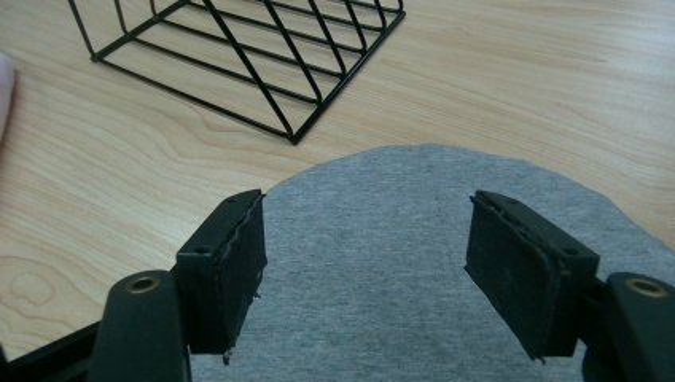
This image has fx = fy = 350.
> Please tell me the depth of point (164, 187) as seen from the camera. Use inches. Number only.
7.6
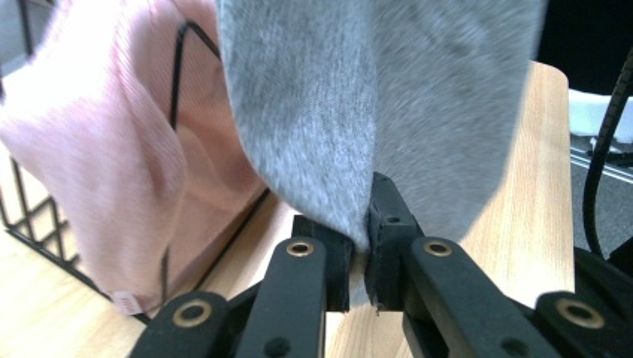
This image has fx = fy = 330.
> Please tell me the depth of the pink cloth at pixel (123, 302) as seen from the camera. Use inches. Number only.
8.1
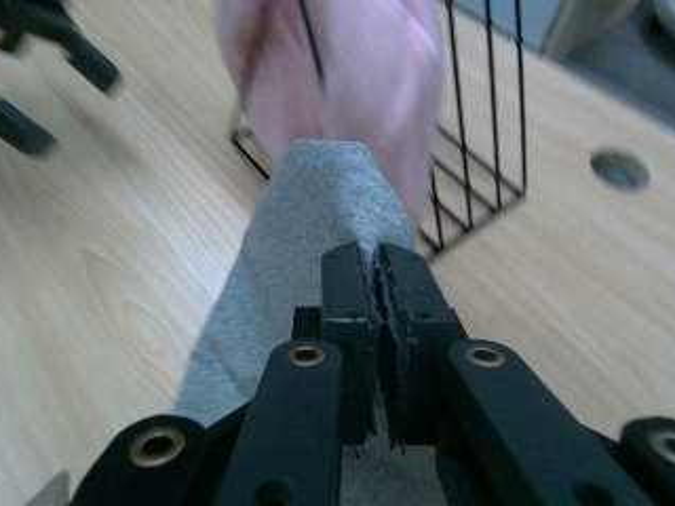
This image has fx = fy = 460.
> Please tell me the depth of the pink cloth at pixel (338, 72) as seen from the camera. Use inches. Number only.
8.5
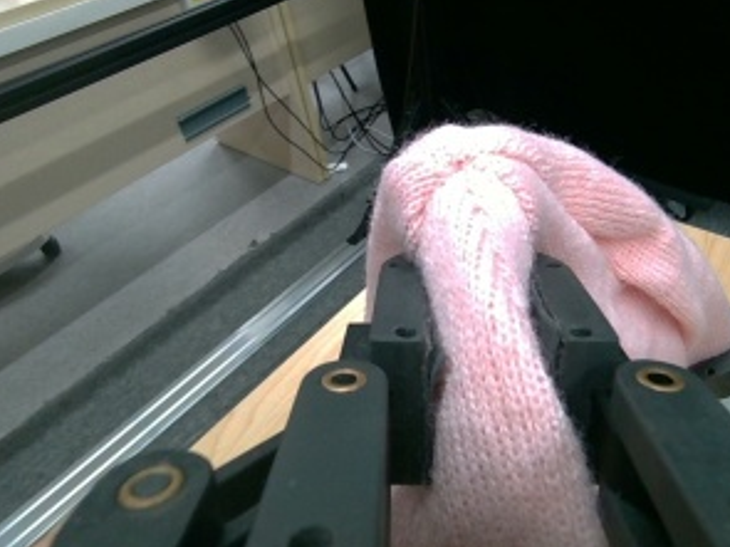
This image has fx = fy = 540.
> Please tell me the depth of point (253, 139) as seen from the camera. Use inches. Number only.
74.2
